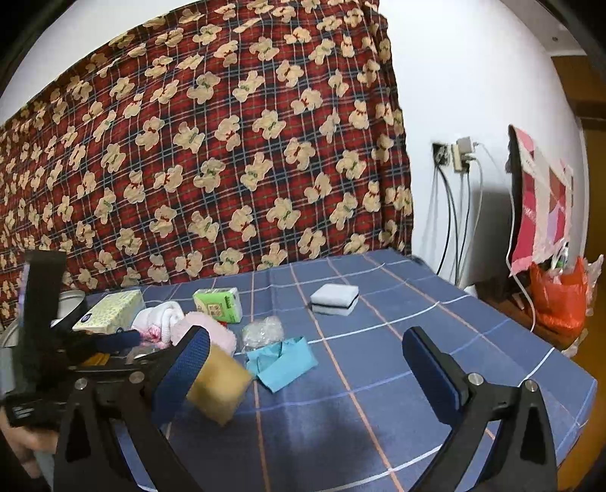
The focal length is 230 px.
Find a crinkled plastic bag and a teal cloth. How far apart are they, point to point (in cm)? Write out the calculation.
Crinkled plastic bag: pixel (263, 331), depth ≈ 27.5 cm
Teal cloth: pixel (282, 361), depth ≈ 21.7 cm
Difference in the image plane ≈ 3.2 cm
Depth difference = 27.5 − 21.7 = 5.8 cm
Total distance = √(difference in the image plane² + depth difference²) = √(3.2² + 5.8²) = 6.6 cm
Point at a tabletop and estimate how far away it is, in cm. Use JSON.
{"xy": [379, 416], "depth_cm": 16.1}
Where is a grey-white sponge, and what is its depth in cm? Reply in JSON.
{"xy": [335, 299], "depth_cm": 32.7}
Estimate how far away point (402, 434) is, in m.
0.138
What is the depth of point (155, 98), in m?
0.344
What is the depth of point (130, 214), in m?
0.418
